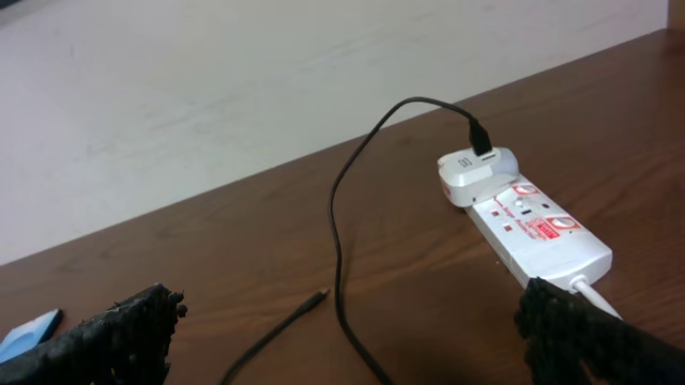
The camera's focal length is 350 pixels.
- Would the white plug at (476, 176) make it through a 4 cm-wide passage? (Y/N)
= N
